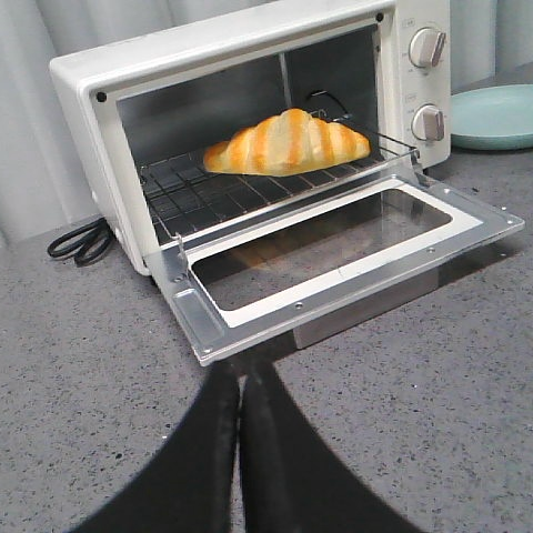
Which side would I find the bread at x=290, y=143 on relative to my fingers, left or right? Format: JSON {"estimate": "right"}
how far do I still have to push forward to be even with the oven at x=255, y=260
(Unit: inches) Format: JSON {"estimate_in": 15.6}
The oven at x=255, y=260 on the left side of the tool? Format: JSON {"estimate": false}
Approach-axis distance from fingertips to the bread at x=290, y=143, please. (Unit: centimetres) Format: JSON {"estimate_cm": 38.7}
